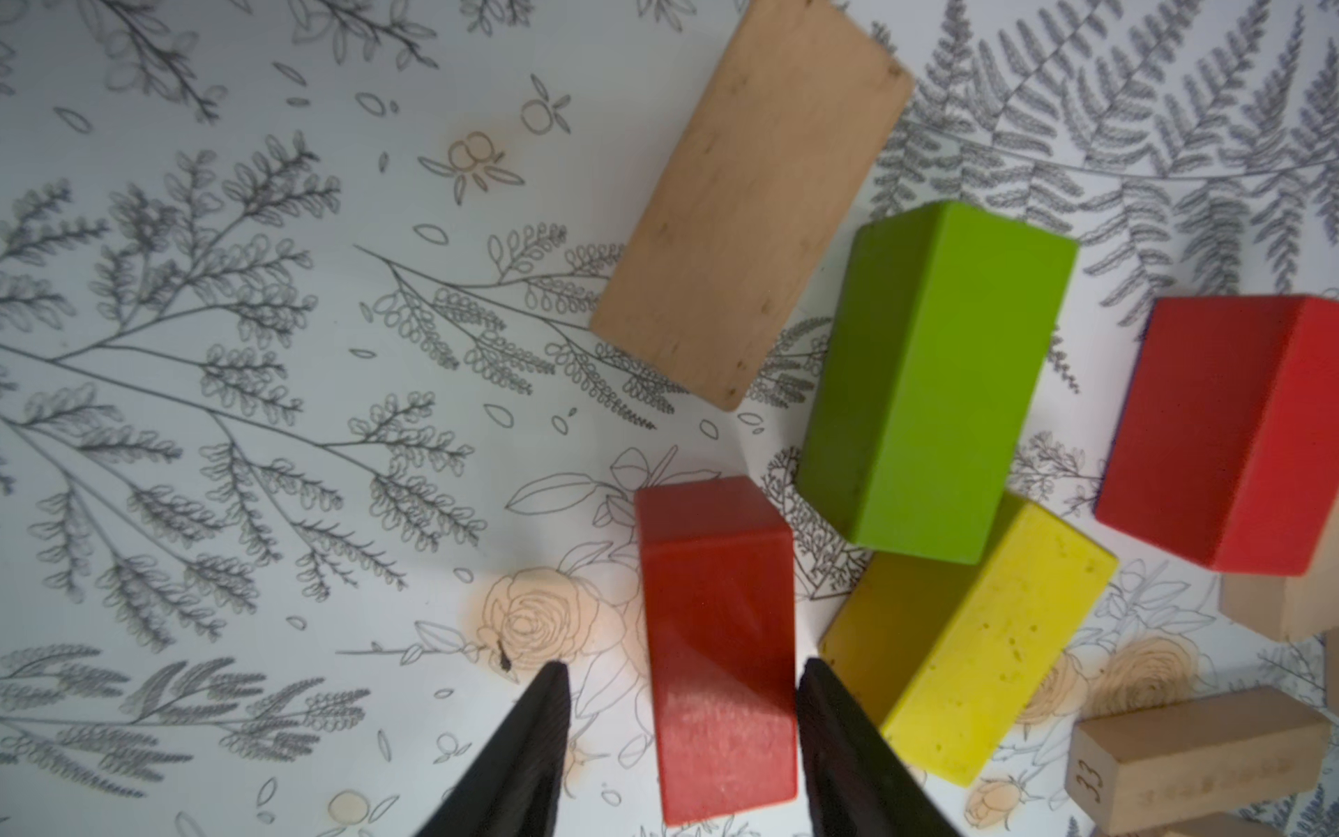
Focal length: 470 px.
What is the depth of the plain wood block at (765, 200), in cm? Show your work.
Physical span ≈ 2.9 cm
Opposite edges: (674, 151), (832, 236)
Apparent span = √((832 - 674)² + (236 - 151)²) = 179 px
Distance = focal length · physical span / apparent span = 470 · 2.9 / 179 = 7.6 cm
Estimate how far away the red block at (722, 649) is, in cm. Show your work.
Physical span ≈ 2.8 cm
Opposite edges: (649, 656), (794, 643)
Apparent span = √((794 - 649)² + (656 - 643)²) = 146 px
Distance = focal length · physical span / apparent span = 470 · 2.8 / 146 = 9.0 cm
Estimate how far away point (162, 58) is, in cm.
8.5
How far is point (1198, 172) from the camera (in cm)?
11.8
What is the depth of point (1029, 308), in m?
0.087
